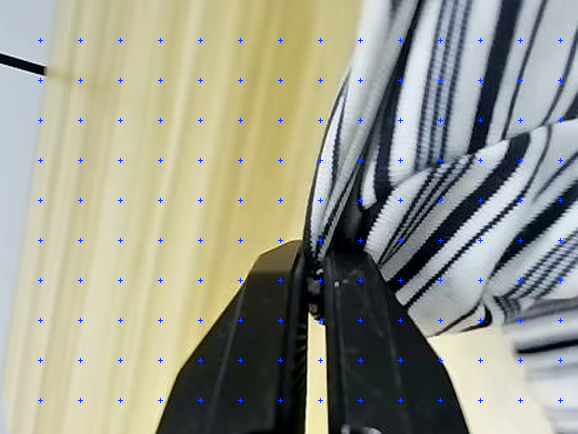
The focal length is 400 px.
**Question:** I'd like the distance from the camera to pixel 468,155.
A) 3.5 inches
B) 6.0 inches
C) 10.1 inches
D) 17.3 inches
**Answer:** A)

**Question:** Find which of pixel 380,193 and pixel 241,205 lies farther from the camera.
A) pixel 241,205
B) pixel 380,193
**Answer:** A)

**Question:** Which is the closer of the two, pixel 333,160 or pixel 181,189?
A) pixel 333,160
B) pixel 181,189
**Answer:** A)

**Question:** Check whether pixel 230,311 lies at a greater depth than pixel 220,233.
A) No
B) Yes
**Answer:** A)

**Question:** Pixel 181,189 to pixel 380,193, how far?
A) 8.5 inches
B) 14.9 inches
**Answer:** A)

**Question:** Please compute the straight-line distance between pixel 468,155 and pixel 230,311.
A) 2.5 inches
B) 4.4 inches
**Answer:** A)

